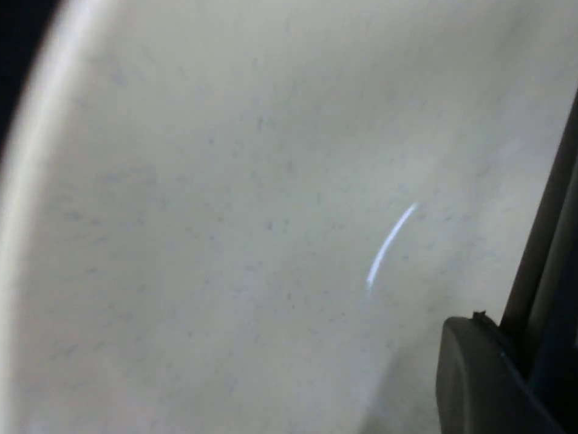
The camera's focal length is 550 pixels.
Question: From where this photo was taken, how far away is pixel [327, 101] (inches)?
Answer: Roughly 4 inches.

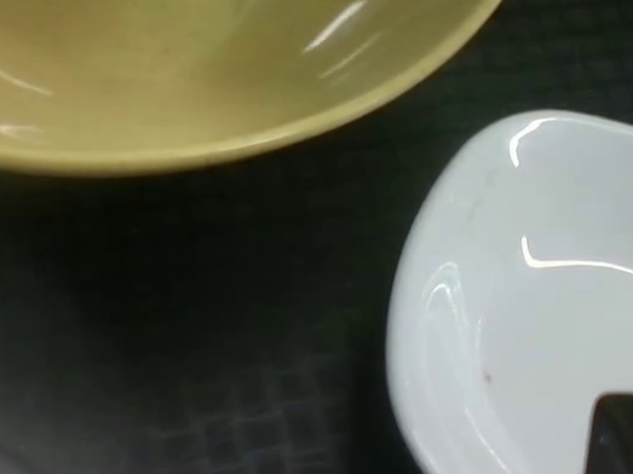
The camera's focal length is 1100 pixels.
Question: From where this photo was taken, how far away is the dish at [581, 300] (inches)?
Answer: Roughly 12 inches.

